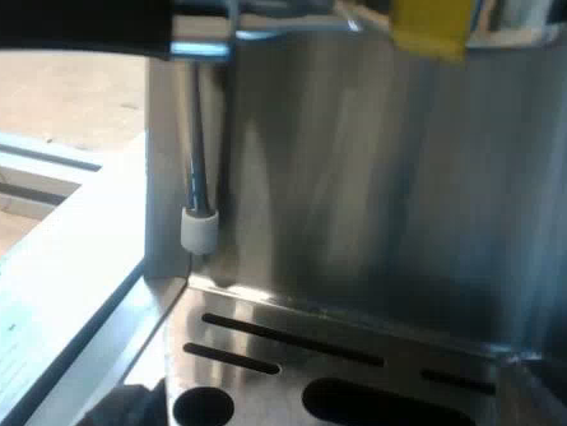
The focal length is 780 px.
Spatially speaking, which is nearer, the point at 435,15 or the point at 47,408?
the point at 435,15

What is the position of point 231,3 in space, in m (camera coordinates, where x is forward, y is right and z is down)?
(0.177, -0.012, -0.047)

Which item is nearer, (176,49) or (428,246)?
(176,49)

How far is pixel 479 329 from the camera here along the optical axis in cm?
26.9

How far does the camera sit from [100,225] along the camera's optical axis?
0.335m

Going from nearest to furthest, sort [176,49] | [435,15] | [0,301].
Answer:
[435,15]
[176,49]
[0,301]

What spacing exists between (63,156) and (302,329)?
212 millimetres

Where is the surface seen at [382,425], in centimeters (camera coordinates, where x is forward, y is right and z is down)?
(24.2, 3.1, 6.7)

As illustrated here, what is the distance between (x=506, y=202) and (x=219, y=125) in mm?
96

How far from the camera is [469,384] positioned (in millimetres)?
257

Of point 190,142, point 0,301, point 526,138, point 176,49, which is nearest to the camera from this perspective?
point 176,49

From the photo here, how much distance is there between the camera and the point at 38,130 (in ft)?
1.665

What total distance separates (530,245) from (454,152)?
0.040 meters

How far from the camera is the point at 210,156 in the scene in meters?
0.266

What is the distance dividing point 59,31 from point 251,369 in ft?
0.435

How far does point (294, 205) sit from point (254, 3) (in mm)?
100

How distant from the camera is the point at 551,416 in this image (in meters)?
0.096

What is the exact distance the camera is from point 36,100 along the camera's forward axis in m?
0.543

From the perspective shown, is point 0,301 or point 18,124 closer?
point 0,301

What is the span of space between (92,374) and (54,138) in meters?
0.274

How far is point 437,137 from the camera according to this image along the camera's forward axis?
239 millimetres

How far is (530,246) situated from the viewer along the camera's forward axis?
24.7 cm

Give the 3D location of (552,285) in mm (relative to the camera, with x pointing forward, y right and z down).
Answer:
(251, 88, 24)
